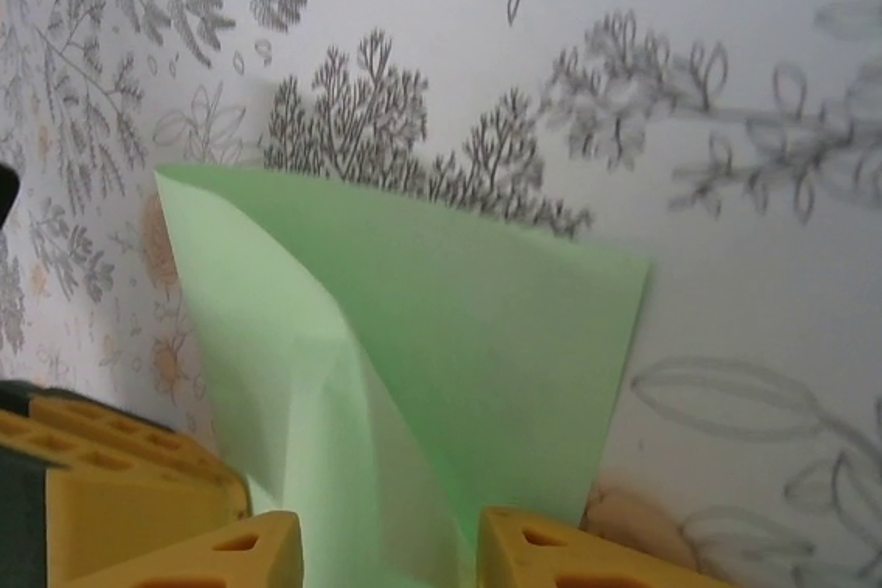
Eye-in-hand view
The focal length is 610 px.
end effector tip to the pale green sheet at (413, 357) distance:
2.9 cm
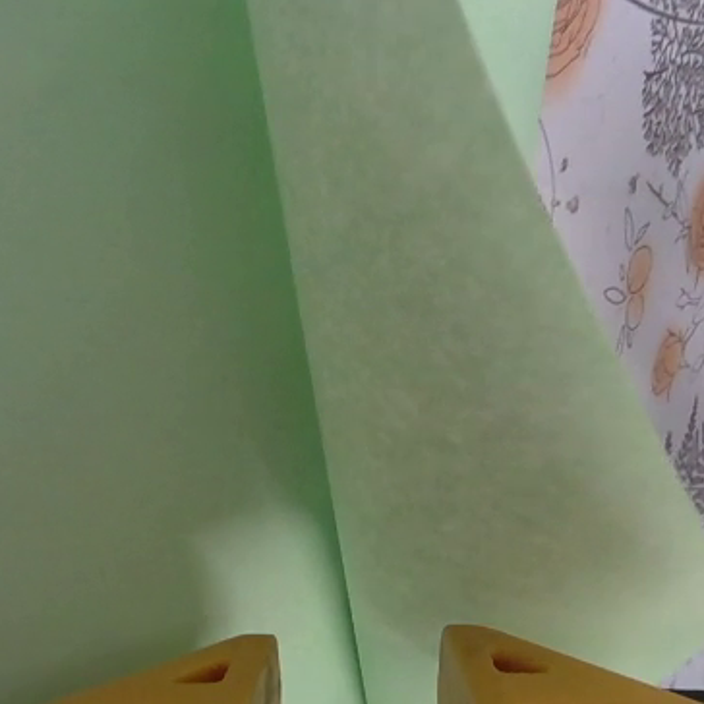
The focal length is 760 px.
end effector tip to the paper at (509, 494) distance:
2.8 cm
